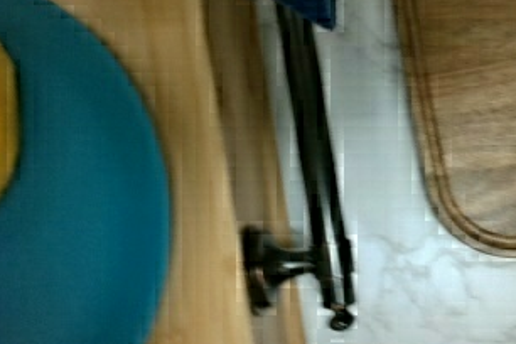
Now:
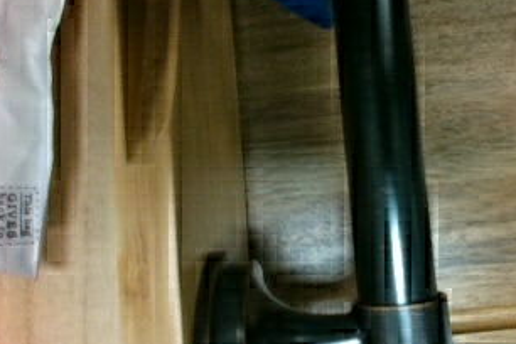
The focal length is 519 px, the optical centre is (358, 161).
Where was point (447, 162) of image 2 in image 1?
out of view
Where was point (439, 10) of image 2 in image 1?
out of view
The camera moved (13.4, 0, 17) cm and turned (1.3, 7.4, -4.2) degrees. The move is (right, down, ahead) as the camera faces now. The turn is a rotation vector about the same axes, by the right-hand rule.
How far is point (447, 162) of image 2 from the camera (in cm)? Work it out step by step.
Same point in image 1: out of view, so can't triangulate
Depth by eye ≈ 20.8 cm
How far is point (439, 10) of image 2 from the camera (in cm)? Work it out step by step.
Same point in image 1: out of view, so can't triangulate
Depth by eye ≈ 21.3 cm
